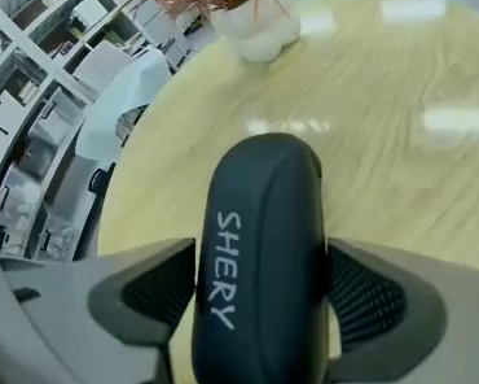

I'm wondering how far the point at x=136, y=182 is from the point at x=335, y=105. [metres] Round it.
0.26 meters
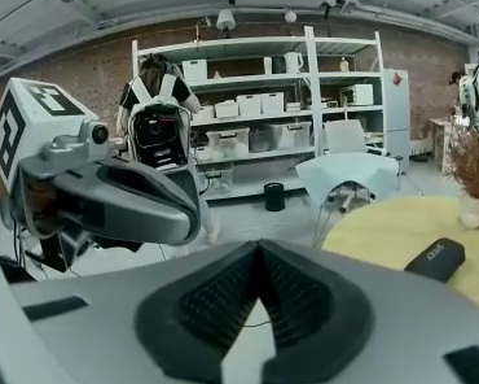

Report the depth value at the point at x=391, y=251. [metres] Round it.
Maybe 0.35 meters.
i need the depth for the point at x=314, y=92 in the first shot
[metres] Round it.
The point at x=314, y=92 in the first shot sits about 0.16 meters away.
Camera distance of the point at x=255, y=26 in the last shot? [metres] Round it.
About 2.06 meters from the camera.
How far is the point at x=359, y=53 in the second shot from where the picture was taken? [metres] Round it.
The camera is 2.16 meters from the point at x=359, y=53 in the second shot.
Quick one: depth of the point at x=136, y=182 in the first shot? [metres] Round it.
0.26 meters or so.
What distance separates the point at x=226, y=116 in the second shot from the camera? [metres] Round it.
Depth: 1.94 meters.
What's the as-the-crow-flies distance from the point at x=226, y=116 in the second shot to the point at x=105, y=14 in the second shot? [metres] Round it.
Close to 2.68 meters.
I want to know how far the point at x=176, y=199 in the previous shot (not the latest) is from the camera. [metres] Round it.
That's 0.21 meters.
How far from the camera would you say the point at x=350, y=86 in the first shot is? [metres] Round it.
I'd say 0.14 meters.
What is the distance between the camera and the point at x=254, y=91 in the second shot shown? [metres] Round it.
Its depth is about 2.35 meters.
